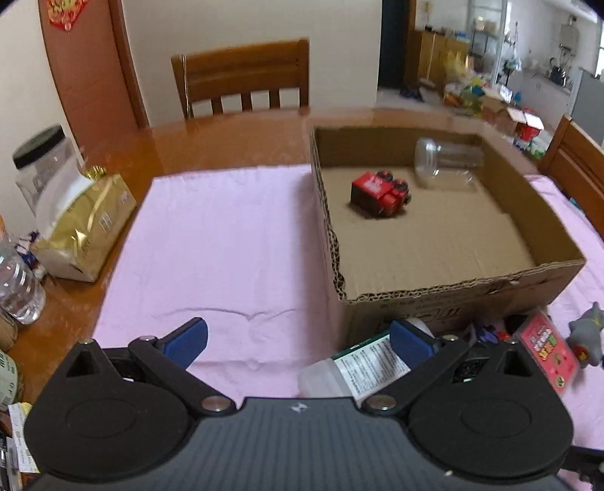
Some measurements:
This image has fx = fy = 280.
> What is the Euclidean distance between the glossy brown wooden table at (234, 136) and the pink cloth at (226, 241)? Roughly is fine.
approx. 10 inches
> Under 4 inches from the camera, the gold foil bag at (87, 226)?
nope
> Relative to pixel (174, 204), how far back does the glossy brown wooden table at (234, 136) sit? Roughly is fine.
approx. 5 inches
> How far off is pixel (94, 64) from whoever took this picture? Roughly is fine.
approx. 42 inches
> whether pixel (315, 403) is farther from the viewer than the pink cloth at (226, 241)
nope
> Distance to pixel (405, 81) exceeds distance to pixel (196, 196) by how much? Roughly is fine.
approx. 112 inches
> Figure out whether pixel (60, 255) or pixel (166, 118) is nearer the camera.
pixel (60, 255)
> In three-dimensional space, how far apart are pixel (174, 204) and the gold foil bag at (87, 226)? Roughly is fine.
approx. 5 inches
